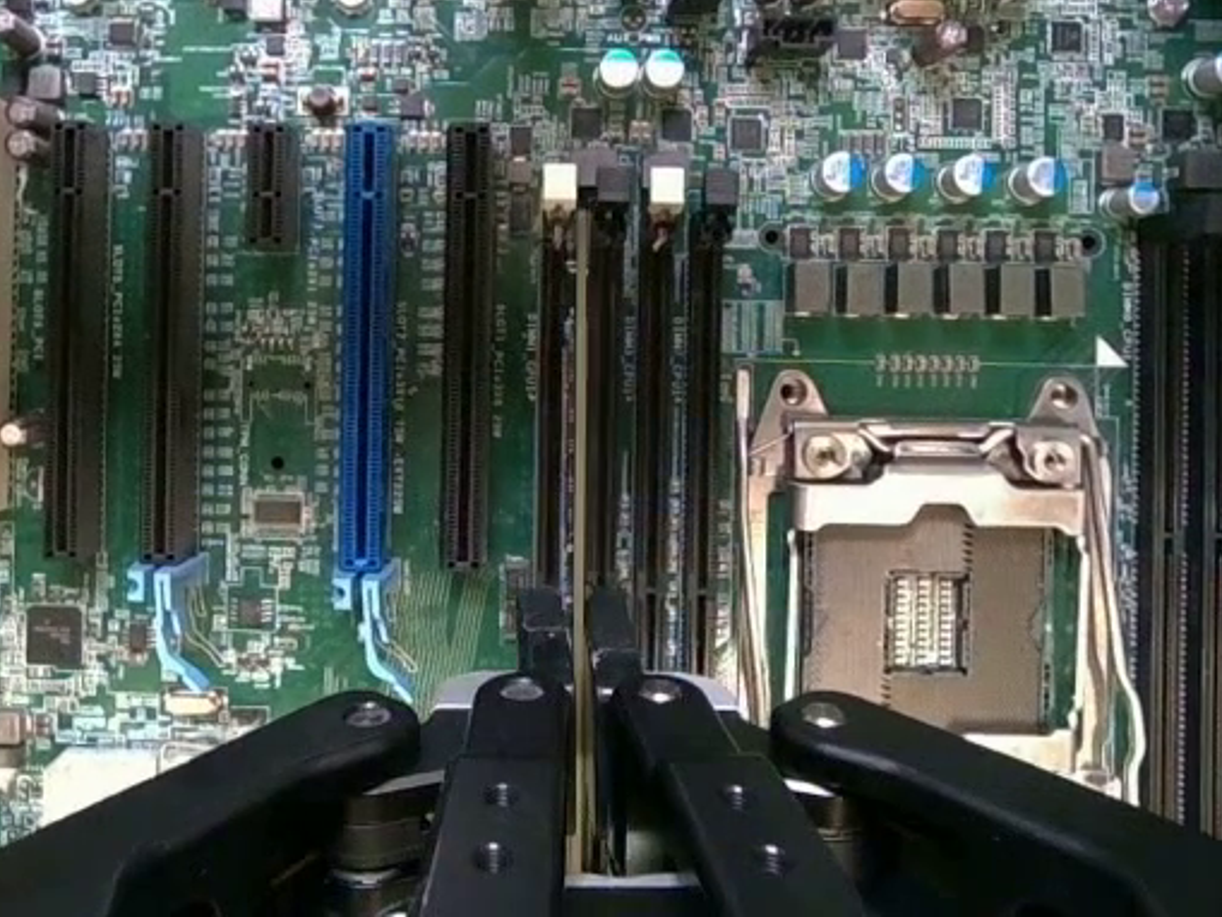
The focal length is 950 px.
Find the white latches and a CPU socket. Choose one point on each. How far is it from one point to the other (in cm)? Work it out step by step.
White latches: at (560, 186), depth ≈ 18.0 cm
CPU socket: at (930, 582), depth ≈ 19.3 cm
Offset in the image plane ≈ 11.0 cm
Depth offset = 19.3 - 18.0 = 1.3 cm
Distance = √(offset in the image plane² + depth offset²) = √(11.0² + 1.3²) = 11.1 cm
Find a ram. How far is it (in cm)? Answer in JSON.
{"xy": [579, 464], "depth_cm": 19.1}
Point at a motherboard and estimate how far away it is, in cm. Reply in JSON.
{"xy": [279, 558], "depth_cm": 19.8}
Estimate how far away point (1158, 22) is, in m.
0.195
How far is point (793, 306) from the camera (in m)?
0.193
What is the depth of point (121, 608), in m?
0.199
